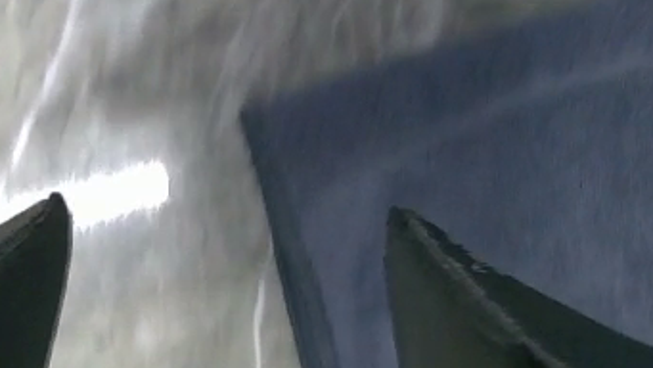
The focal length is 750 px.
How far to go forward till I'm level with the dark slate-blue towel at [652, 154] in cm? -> 4.4
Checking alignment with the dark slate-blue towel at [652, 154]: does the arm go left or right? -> right
